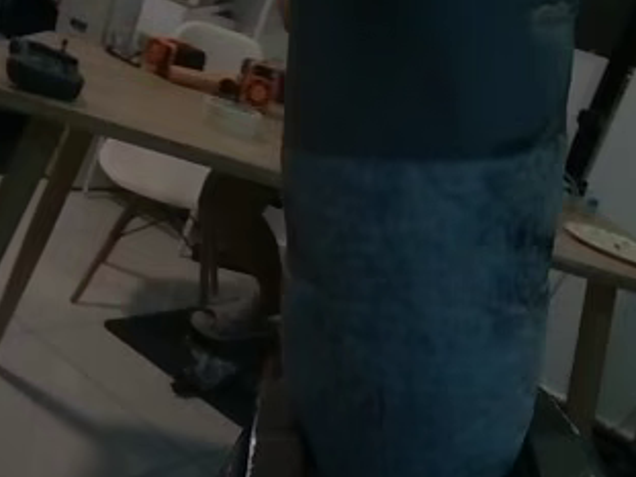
**From where this photo was taken, how far away is the spot at pixel (612, 283) (mm)? Leave out the unit.**
1088

**Taking depth into account, what's the distance between the spot at pixel (350, 375) and the spot at pixel (536, 187) (mm)? Leave out the unit.**
26

**Length of the straight line joining the spot at pixel (250, 156) and the spot at pixel (612, 283) (mm)? Leave out the unit.**
497

**distance camera the spot at pixel (461, 191)
[mm] Leave out the unit.**
68

**I'd like the distance from the camera to the spot at pixel (250, 156). [mm] Leave out the unit.**
1040

**Need to know how much deeper the spot at pixel (84, 91) is than the spot at pixel (536, 187). [mm] Leave out the unit.**
1025

